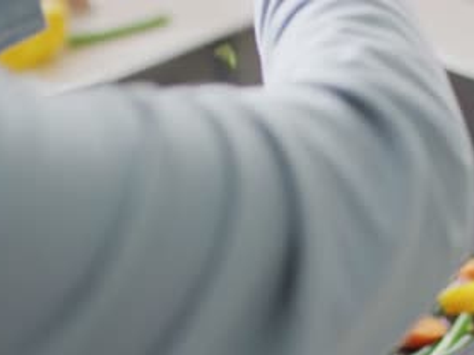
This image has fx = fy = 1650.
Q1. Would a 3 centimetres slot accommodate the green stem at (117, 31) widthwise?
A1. Yes.

